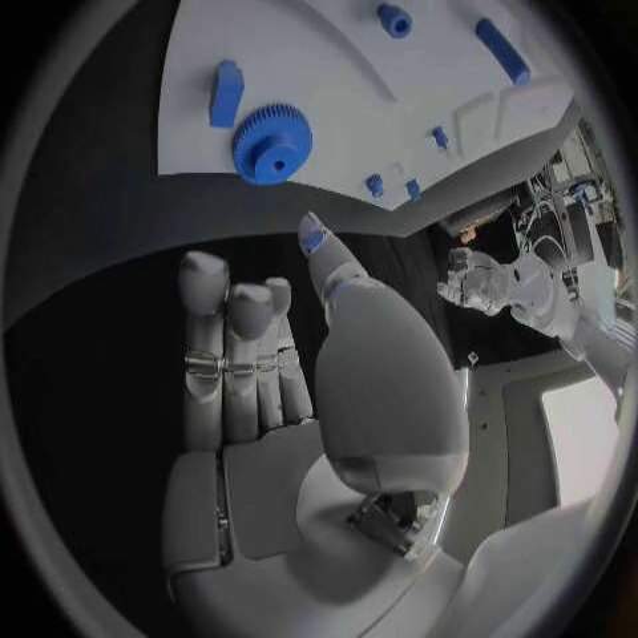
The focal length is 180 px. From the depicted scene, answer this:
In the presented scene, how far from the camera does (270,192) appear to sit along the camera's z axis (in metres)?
0.179

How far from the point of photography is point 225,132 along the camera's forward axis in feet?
0.295

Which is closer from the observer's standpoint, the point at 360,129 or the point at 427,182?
the point at 360,129

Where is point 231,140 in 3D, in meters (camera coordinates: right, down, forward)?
(-0.060, -0.105, 0.098)

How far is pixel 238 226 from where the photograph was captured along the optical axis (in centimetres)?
21.8

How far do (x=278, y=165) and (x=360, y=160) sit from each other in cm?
10.5

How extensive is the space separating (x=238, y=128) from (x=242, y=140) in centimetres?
1.1

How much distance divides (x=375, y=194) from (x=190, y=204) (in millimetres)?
219

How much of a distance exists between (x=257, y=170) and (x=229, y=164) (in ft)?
0.108

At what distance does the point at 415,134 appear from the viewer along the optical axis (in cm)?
13.7

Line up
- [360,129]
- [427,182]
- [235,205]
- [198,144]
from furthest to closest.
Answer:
1. [427,182]
2. [235,205]
3. [360,129]
4. [198,144]

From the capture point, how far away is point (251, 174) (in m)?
0.122

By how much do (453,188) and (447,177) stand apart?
0.089 meters

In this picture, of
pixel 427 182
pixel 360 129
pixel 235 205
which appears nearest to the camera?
pixel 360 129

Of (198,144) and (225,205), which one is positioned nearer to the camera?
(198,144)

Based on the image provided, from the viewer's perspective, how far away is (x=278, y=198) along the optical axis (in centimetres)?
19.6

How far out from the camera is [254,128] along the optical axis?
88mm

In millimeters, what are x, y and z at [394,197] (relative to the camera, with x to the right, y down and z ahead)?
(147, -178, 281)

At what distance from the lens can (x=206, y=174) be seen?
120 mm

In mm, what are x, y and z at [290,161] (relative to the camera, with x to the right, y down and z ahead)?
(-18, -95, 115)

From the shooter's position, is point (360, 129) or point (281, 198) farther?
point (281, 198)

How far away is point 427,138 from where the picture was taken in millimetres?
143

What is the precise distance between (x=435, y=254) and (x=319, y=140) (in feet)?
9.002
